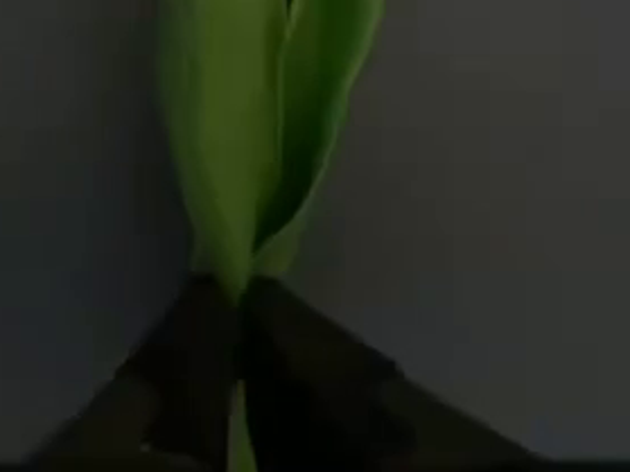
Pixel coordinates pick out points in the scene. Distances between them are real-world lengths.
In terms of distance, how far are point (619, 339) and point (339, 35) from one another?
0.241 feet

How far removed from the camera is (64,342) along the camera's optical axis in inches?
4.31

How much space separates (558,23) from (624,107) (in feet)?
0.059

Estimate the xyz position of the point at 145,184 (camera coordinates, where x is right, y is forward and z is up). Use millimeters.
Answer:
(-25, 107, 8)

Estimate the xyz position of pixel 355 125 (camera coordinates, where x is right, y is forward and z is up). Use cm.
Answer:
(0.6, 11.5, 1.7)

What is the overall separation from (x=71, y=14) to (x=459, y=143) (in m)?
0.063

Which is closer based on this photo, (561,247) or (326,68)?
(326,68)

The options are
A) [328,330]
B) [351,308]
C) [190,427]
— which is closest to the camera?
[190,427]

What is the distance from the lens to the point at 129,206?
107 millimetres

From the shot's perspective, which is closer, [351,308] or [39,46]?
[39,46]

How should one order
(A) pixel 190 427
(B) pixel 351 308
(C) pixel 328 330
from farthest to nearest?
(B) pixel 351 308 > (C) pixel 328 330 > (A) pixel 190 427

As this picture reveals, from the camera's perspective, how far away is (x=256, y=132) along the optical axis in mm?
104

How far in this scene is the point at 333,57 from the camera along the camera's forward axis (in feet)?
0.342

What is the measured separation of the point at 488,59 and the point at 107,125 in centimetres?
6.0

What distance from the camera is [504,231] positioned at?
12.6 cm

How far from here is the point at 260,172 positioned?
0.106m

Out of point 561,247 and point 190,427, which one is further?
point 561,247

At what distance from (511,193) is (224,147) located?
0.162 feet

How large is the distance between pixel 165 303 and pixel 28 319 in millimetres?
21

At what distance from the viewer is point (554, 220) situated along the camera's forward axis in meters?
0.128

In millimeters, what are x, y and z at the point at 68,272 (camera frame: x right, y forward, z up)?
(-37, 107, -6)

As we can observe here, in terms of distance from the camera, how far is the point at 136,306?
111 millimetres

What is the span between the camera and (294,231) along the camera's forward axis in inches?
4.39
